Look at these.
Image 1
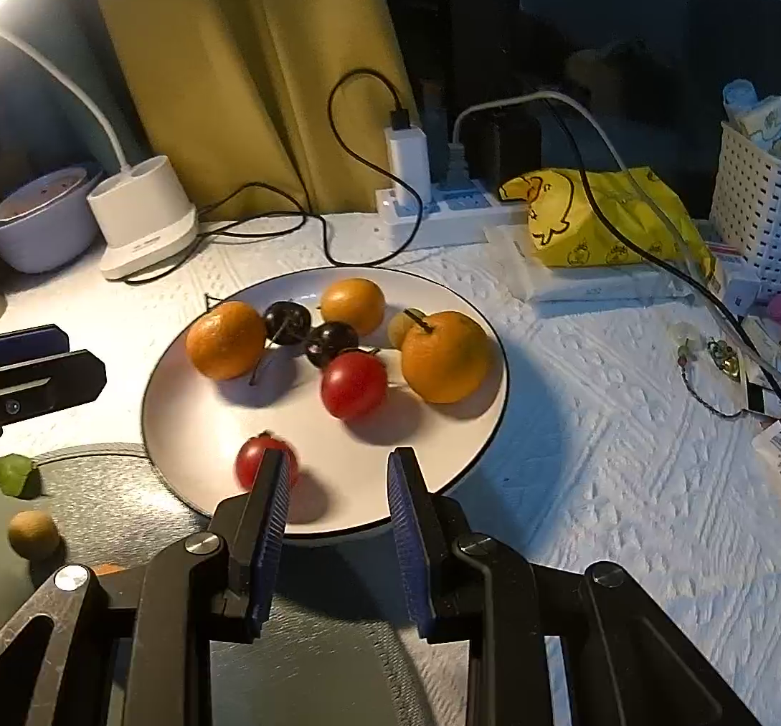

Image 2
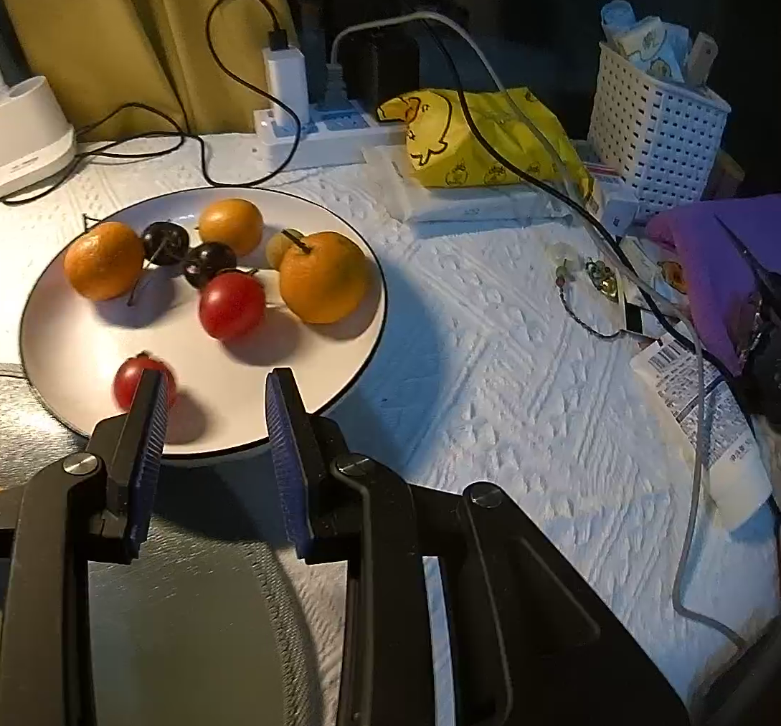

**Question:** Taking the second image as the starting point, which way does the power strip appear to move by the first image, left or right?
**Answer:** right

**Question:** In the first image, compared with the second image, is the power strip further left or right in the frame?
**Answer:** right

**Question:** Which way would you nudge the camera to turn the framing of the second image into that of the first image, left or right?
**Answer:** left

